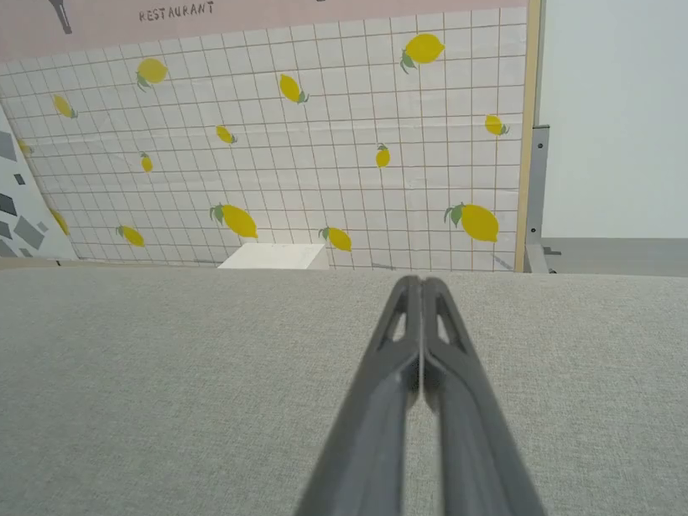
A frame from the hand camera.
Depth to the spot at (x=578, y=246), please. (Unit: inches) approximately 39.8 in
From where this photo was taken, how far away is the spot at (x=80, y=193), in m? approximately 1.215 m
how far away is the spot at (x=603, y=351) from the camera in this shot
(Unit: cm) approximately 28.7 cm
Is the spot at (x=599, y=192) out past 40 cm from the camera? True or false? true
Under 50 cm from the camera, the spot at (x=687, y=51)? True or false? false
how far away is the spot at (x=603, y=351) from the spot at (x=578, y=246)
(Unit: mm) approximately 843 mm
